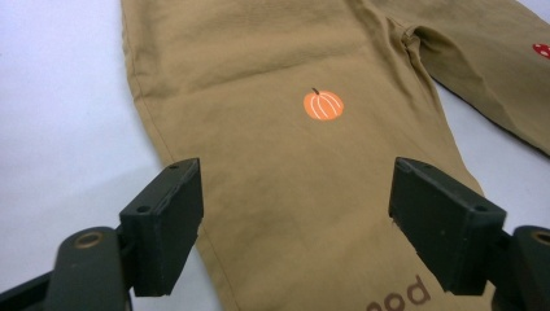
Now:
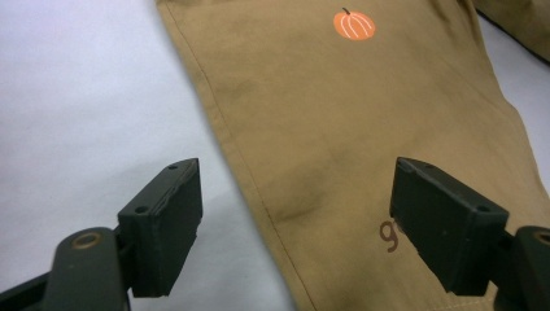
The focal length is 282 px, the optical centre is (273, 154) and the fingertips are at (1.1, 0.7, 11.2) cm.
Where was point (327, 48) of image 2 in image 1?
[298, 131]
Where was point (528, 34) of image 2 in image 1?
[484, 104]
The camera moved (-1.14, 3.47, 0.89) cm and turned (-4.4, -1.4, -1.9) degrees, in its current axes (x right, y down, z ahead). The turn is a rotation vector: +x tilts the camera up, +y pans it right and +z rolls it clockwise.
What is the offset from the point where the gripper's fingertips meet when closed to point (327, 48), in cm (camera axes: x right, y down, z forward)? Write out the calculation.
Same point in image 1: (298, 131)
Lens distortion: small
With the camera's turn undone = (298, 131) rotated by (4.4, 1.4, 1.9) degrees = (306, 110)
Disparity in y = 110 − 48 = 62 px
Pixels from centre = 110 − 154 = -44 px
Depth = (focal length × move down − pixels from centre × move ahead) / disparity = (282 × 3.47 − (-44) × 0.89) / 62 = (978.54 − (-39.16)) / 62 = 1017.7 / 62 = 16.4 cm
Right of the camera = (x − centre x) × depth / focal length = (327 − 273) × 16.4 / 282 = 3.1 cm
Down from the camera = (y − centre y) × depth / focal length = (48 − 154) × 16.4 / 282 = -6.2 cm
Offset = (right, down, depth) − fingertips = (3.1, -6.2, 16.4) − (1.1, 0.7, 11.2) = (2.0, -6.9, 5.2) cm
Between the fingers? no
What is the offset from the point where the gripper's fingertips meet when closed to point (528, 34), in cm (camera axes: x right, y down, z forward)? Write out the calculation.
Same point in image 1: (484, 104)
Lens distortion: small
With the camera's turn undone = (484, 104) rotated by (4.4, 1.4, 1.9) degrees = (500, 88)
Disparity in y = 88 − 34 = 54 px
Pixels from centre = 88 − 154 = -66 px
Depth = (focal length × move down − pixels from centre × move ahead) / disparity = (282 × 3.47 − (-66) × 0.89) / 54 = (978.54 − (-58.74)) / 54 = 1037.28 / 54 = 19.2 cm
Right of the camera ≈ 17.5 cm
Down from the camera ≈ -8.3 cm
Offset = (right, down, depth) − fingertips = (17.5, -8.3, 19.2) − (1.1, 0.7, 11.2) = (16.4, -9.0, 8.0) cm
Between the fingers? no
